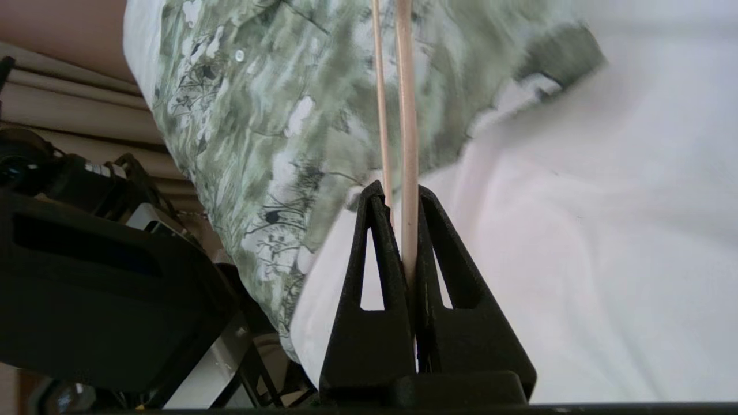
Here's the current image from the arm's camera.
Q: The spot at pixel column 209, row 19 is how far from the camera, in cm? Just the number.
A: 47.8
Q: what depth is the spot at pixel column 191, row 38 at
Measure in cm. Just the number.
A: 51.0
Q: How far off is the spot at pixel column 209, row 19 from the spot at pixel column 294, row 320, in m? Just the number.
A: 0.403
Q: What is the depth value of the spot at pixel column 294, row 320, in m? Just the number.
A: 0.314
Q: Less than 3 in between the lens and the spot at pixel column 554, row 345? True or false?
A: False.
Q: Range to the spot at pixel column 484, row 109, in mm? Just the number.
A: 177
